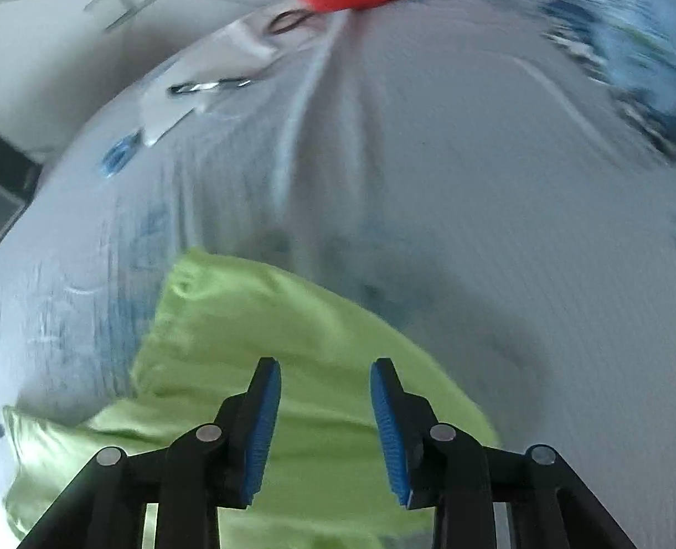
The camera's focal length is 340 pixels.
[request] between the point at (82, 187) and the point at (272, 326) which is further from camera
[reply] The point at (82, 187)
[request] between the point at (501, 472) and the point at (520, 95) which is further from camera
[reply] The point at (520, 95)
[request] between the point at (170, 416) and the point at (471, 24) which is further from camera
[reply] The point at (471, 24)
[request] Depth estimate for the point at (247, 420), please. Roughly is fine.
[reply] 3 inches
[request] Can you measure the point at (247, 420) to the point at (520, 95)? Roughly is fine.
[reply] 12 inches
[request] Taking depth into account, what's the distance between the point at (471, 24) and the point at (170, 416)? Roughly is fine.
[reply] 18 inches
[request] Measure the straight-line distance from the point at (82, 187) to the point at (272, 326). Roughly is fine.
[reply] 16 inches
